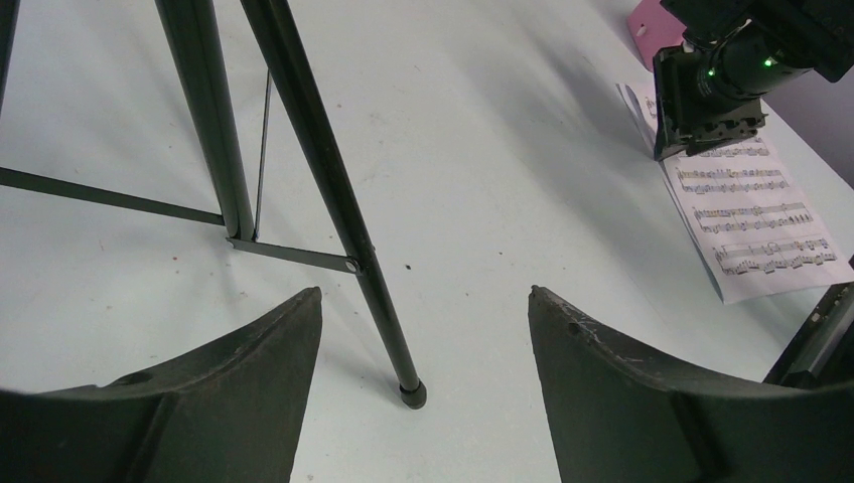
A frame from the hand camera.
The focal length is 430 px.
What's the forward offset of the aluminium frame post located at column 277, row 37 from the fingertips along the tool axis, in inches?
Around 2.0in forward.

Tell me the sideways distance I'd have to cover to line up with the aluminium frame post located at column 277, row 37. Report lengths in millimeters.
45mm to the left, approximately.

